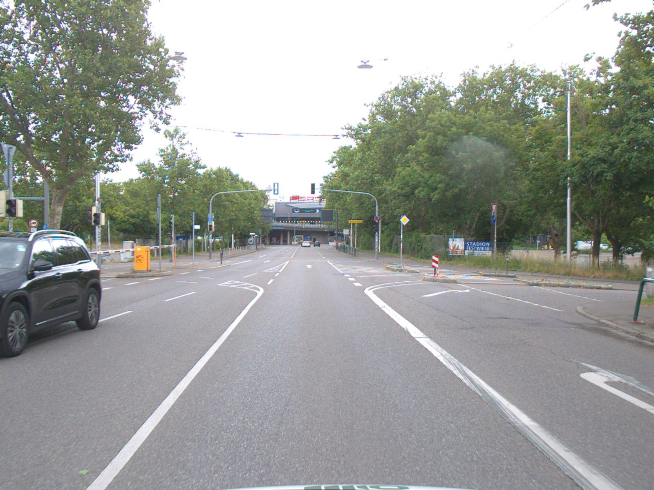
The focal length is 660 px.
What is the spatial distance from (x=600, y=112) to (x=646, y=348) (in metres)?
33.9

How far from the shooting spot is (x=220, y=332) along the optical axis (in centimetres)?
1109

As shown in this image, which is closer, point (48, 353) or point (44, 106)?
point (48, 353)

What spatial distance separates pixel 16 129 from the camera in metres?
33.1

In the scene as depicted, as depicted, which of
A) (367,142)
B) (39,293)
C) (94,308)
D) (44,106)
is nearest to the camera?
(39,293)

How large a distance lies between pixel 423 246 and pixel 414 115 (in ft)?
49.8

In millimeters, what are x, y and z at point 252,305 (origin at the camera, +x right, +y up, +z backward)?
(-1761, -1360, -15580)

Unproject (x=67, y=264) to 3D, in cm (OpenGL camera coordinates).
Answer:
(-411, -30, -1044)

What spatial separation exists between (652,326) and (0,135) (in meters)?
30.8

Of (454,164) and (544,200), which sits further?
(454,164)

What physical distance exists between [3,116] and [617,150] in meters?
31.0

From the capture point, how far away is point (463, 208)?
50.1m

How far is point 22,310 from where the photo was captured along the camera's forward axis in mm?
9102

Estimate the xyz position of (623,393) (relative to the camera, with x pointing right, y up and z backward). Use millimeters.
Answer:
(3103, -1478, -6935)

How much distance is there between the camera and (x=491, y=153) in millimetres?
45791

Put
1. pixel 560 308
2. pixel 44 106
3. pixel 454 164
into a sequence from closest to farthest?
pixel 560 308, pixel 44 106, pixel 454 164

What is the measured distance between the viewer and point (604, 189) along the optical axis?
137 ft

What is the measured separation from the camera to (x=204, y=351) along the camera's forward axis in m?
9.23

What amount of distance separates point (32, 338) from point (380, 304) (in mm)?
8691

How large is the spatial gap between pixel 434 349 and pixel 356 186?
194 feet

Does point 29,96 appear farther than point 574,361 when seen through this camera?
Yes

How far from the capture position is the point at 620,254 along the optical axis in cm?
4990

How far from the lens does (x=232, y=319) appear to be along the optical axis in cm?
1283
